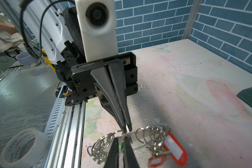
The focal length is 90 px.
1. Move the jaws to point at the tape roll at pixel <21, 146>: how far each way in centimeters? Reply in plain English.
You'd go 30.6 centimeters to the left and 19.8 centimeters down.
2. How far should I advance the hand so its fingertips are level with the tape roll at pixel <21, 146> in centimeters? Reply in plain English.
The tape roll at pixel <21, 146> is 12.7 centimeters ahead.
